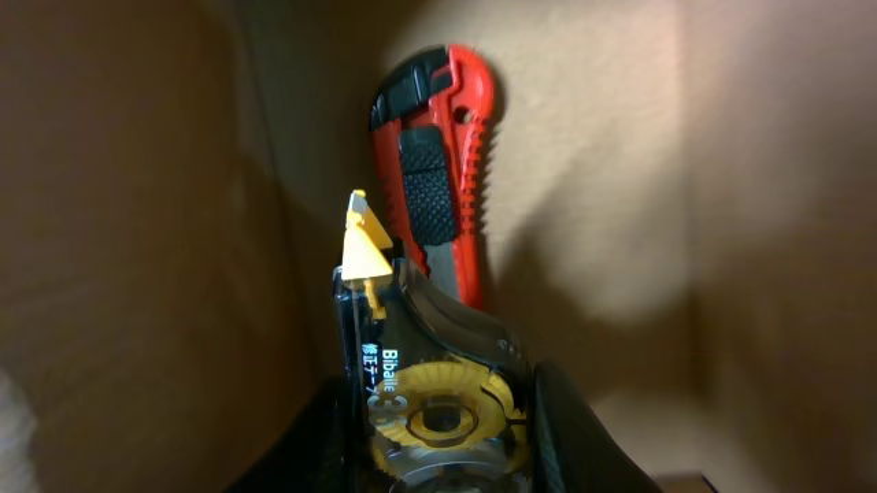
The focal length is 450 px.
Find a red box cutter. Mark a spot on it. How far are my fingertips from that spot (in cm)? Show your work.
Where the fingertips would meet: at (433, 407), depth: about 9.5 cm
Red box cutter: at (433, 100), depth: about 12.0 cm
Ahead = object depth - fingertip depth = 12.0 - 9.5 = 2.5 cm
Right of the fingertips: about 0.0 cm
Down from the fingertips: about -7.4 cm
Total distance = sqrt(ahead^2 + right^2 + down^2) = sqrt(2.5^2 + 0.0^2 + (-7.4)^2) = 7.8 cm
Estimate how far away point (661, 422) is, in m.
0.157
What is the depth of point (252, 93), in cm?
13.6
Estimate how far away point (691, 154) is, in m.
0.136
